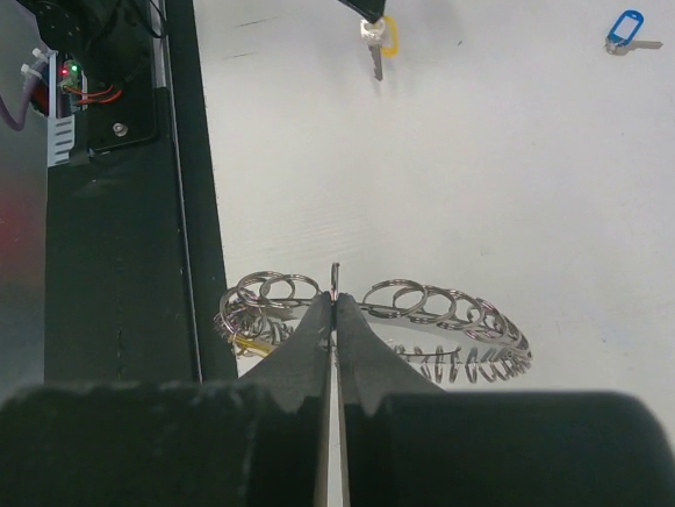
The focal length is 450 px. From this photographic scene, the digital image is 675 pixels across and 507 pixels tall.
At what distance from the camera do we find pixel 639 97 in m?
0.433

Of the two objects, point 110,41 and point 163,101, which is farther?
point 163,101

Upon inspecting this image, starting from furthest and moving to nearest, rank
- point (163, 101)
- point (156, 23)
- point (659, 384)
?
point (156, 23) > point (163, 101) > point (659, 384)

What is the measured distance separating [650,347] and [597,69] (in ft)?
0.893

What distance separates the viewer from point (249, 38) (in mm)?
488

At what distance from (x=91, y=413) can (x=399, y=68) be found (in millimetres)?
481

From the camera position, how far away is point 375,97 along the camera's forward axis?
453mm

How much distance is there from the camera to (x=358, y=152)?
1.426 ft

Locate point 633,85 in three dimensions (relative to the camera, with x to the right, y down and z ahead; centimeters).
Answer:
(28.9, -16.4, 43.8)

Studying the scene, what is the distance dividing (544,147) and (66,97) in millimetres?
492

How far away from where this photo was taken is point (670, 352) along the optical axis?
0.360 m

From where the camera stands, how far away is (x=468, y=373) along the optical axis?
14.38 inches

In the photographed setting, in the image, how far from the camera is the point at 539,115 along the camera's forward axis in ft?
1.425

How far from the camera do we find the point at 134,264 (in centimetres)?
41.0

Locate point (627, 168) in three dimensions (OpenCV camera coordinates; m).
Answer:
(0.267, -0.078, 0.412)

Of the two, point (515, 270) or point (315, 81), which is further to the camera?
point (315, 81)

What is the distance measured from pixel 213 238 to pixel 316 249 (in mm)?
98
